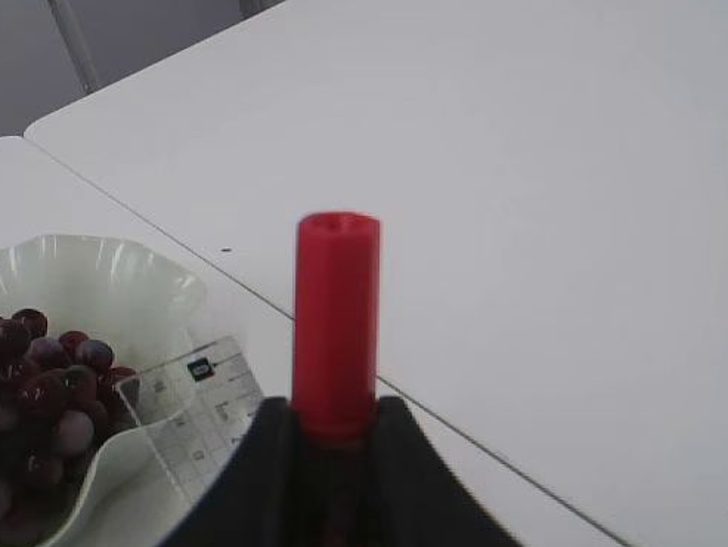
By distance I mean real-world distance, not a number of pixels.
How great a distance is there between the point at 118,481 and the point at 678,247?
30.5 cm

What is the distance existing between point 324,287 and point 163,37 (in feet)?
4.385

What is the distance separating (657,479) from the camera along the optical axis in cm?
29.1

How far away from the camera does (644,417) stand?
31.4cm

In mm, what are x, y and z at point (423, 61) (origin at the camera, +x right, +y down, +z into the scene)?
(53, -190, 653)

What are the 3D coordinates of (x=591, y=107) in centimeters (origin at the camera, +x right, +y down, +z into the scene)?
(16.3, -12.0, 53.1)

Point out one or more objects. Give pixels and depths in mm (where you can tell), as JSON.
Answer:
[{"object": "clear ruler", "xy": [197, 408]}, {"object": "upright red colored glue", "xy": [334, 309], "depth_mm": 100}]

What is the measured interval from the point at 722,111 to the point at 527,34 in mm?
212

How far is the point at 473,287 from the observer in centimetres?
40.0

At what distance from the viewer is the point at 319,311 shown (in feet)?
0.329

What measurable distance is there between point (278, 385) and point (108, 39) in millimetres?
1041

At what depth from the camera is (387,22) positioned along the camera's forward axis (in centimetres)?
74.8

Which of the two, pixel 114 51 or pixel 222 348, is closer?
pixel 222 348

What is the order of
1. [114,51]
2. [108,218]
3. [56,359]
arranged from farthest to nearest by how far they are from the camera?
[114,51] → [108,218] → [56,359]

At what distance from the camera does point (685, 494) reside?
11.16 inches

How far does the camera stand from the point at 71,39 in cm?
115.6

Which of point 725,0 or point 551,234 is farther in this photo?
point 725,0

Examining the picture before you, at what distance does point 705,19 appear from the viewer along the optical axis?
1.999 feet
